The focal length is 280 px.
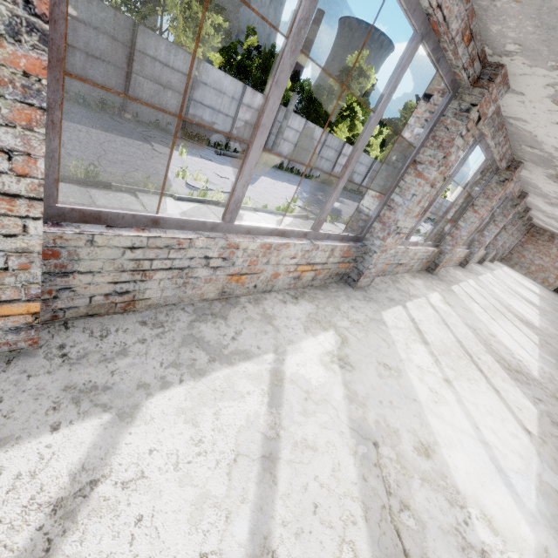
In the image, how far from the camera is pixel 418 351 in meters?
3.71

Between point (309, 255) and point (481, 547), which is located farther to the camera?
point (309, 255)

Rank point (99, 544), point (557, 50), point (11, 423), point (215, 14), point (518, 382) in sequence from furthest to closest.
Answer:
point (215, 14) > point (518, 382) > point (557, 50) > point (11, 423) > point (99, 544)

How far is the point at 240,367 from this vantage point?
2.22 metres

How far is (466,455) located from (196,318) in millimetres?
2694

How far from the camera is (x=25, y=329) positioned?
156cm

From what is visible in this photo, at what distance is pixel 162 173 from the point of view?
9023 mm

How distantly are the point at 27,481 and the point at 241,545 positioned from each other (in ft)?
3.28

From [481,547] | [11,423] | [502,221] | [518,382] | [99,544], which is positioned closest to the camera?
[99,544]

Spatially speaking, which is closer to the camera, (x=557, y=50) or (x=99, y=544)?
(x=99, y=544)

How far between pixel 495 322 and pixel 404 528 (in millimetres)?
6476

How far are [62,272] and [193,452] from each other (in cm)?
132

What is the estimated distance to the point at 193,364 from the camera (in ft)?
6.76

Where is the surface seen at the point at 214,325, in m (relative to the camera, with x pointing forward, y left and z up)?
(2.49, 0.57, -0.42)

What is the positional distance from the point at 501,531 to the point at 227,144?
1919 cm

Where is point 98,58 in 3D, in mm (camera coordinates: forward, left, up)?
(11859, 7690, 9358)

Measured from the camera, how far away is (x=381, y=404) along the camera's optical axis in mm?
2566

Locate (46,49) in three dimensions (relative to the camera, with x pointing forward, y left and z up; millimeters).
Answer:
(985, 820, 811)

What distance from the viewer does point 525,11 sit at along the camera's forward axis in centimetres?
227

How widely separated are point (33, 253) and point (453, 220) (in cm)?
848

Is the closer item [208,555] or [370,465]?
[208,555]

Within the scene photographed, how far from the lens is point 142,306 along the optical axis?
2.25m

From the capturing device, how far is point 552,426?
3568mm
